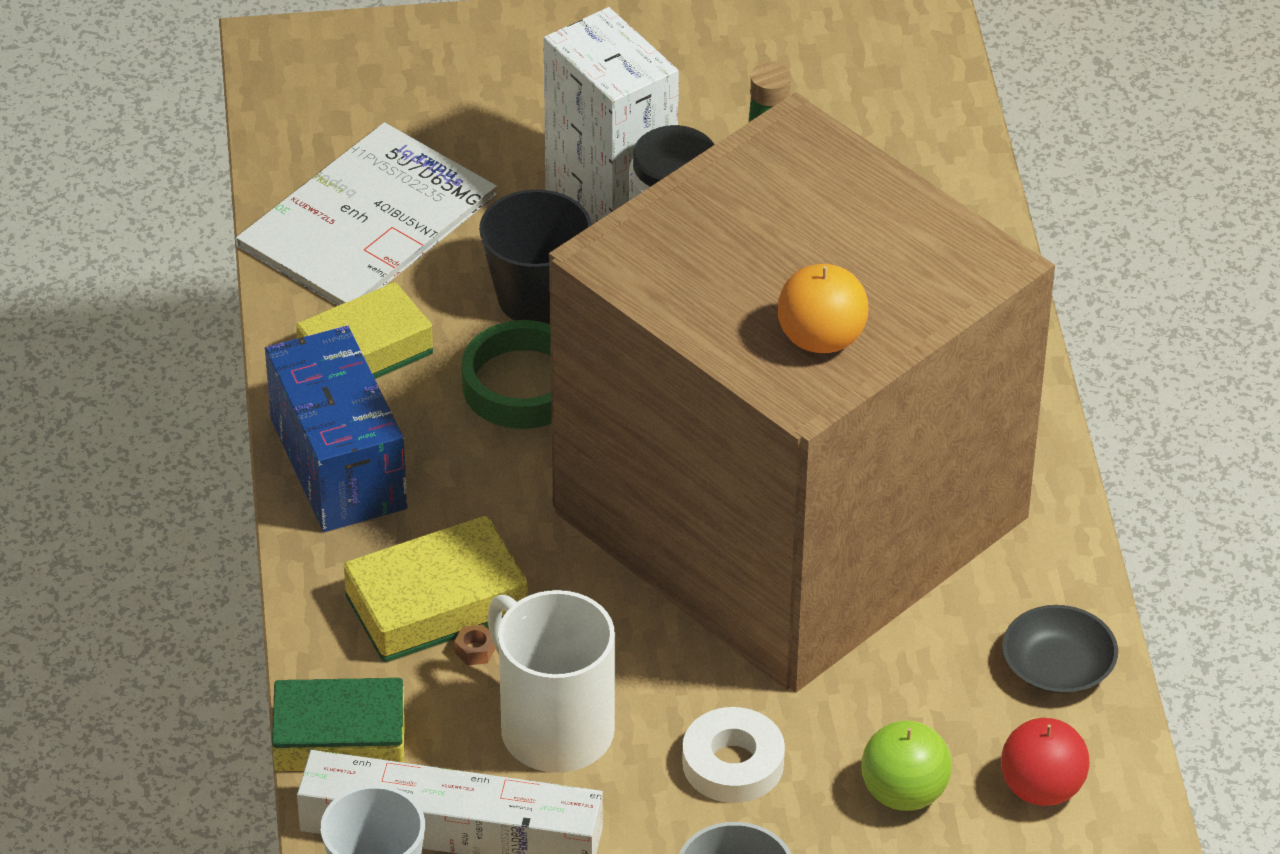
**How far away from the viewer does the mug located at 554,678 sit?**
From where the picture was taken, the mug located at 554,678 is about 283 centimetres away.

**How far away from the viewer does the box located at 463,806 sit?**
From where the picture was taken, the box located at 463,806 is about 283 centimetres away.

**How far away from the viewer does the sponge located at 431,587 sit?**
From where the picture was taken, the sponge located at 431,587 is about 298 centimetres away.

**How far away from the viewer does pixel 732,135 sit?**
From where the picture was taken, pixel 732,135 is about 299 centimetres away.

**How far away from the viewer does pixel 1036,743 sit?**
From where the picture was taken, pixel 1036,743 is about 286 centimetres away.

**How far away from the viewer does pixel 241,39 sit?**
From where the picture was taken, pixel 241,39 is about 345 centimetres away.

